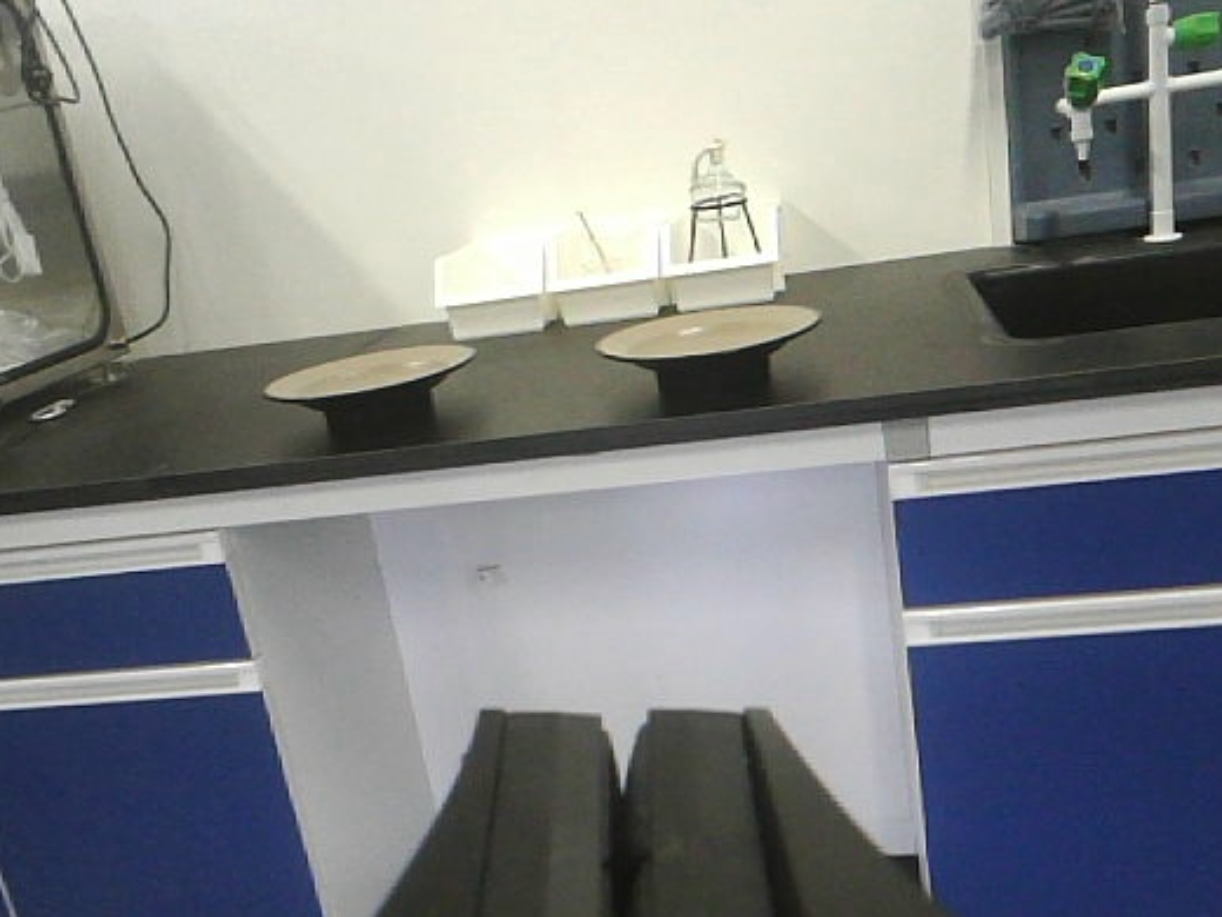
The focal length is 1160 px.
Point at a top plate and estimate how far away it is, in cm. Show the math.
Location: (717, 330)
Edges: (598, 348), (819, 319)
Size in the image = √((819 − 598)² + (348 − 319)²) = 223 px
True size ≈ 21.8 cm
Depth = focal length × true size ÷ size in the image = 1160 × 21.8 ÷ 223 = 113.4 cm
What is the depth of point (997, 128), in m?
1.63
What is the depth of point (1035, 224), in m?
1.56
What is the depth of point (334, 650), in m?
1.42
